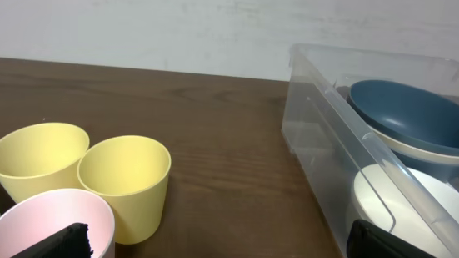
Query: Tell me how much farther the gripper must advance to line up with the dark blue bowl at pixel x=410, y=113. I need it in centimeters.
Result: In the gripper's forward direction, the gap from the tips to the dark blue bowl at pixel x=410, y=113 measures 31.1 cm.
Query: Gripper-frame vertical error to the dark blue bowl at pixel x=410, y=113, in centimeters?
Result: The up/down offset of the dark blue bowl at pixel x=410, y=113 from the tool axis, in the end effector's frame, is 7.1 cm down.
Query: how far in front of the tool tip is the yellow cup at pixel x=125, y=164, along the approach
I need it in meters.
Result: Ignoring sideways offset, the yellow cup at pixel x=125, y=164 is ahead of the fingertips along the gripper's pointing direction by 0.164 m.
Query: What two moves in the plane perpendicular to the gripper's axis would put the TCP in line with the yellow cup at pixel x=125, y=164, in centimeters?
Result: The alignment correction needed for the yellow cup at pixel x=125, y=164 in the tool frame is 8.9 cm left and 7.1 cm down.
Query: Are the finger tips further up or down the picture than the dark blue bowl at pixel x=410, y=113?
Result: The finger tips are further down in the picture.
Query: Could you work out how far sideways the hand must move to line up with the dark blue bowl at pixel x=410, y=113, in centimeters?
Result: The side offset from the fingertips to the dark blue bowl at pixel x=410, y=113 works out to 29.7 cm right.
